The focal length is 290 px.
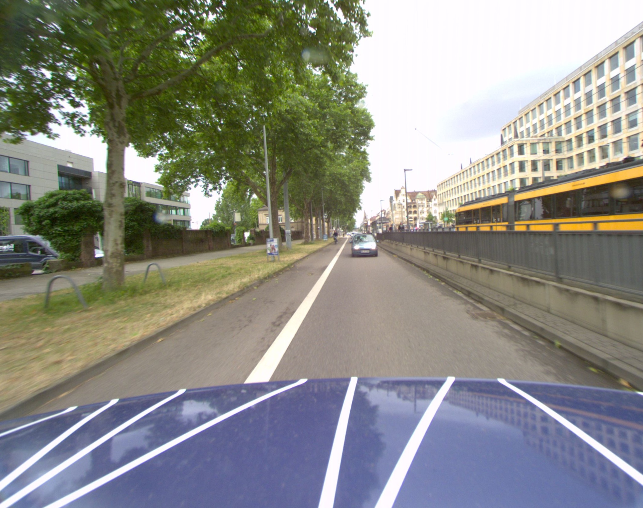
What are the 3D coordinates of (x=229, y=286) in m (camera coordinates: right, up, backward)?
(-2.77, -0.98, -9.42)

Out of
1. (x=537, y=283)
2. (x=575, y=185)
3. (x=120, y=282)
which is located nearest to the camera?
(x=537, y=283)

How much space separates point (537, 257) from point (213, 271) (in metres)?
12.5

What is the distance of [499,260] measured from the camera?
5.89 metres

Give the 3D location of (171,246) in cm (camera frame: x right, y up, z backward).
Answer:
(-1214, 71, -2542)

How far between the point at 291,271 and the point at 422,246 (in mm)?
6091

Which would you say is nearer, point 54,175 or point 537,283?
point 537,283

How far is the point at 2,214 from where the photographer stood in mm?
13721

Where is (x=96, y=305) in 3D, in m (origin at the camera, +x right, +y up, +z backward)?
(-5.09, -1.14, -7.37)

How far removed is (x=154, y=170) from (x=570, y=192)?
1175 inches

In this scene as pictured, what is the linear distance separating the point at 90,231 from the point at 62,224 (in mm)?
1195

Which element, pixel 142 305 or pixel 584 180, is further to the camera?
pixel 584 180

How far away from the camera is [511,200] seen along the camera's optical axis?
18.4 m

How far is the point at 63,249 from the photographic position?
1718 centimetres

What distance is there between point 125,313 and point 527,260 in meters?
8.16

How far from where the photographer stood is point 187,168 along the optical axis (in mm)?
23246

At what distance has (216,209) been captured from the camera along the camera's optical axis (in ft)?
237

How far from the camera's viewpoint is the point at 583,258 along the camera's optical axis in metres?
3.55

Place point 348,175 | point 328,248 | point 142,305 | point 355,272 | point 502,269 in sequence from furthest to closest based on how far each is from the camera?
point 348,175, point 328,248, point 355,272, point 142,305, point 502,269

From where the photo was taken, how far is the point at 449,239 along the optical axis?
8.97 m

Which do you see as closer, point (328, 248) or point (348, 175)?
point (328, 248)

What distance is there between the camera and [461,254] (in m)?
8.09

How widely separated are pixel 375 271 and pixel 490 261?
576cm
